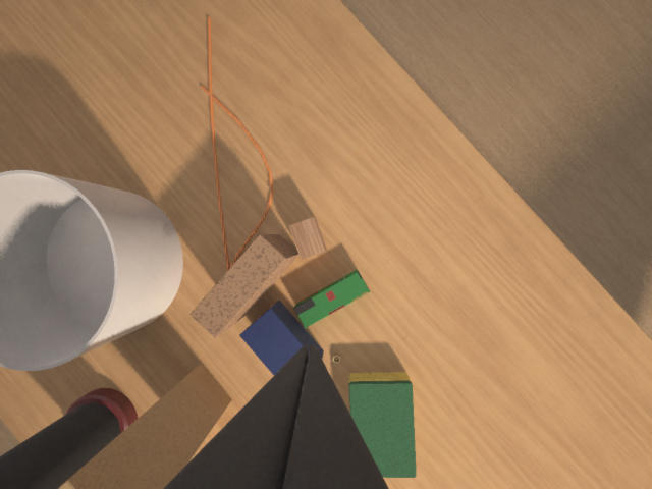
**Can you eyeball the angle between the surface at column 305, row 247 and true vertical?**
90 degrees

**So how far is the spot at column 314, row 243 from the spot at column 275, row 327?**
10.4 cm

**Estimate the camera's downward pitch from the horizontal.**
86 degrees

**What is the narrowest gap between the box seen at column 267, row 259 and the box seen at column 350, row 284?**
3.9 cm

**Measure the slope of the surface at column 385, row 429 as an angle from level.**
0 degrees

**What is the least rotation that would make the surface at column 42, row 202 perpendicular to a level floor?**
1 degree

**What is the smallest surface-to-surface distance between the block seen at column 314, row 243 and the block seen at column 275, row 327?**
6.4 cm

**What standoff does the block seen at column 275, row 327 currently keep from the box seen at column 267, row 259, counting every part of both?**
1.3 cm

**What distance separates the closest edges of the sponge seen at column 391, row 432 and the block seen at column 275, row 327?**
4.2 cm

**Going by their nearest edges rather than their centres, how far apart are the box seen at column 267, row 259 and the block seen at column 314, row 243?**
0.4 cm

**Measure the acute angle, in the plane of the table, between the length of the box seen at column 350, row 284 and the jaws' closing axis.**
31 degrees

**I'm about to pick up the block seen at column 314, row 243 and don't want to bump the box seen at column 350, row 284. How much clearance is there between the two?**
4.0 cm

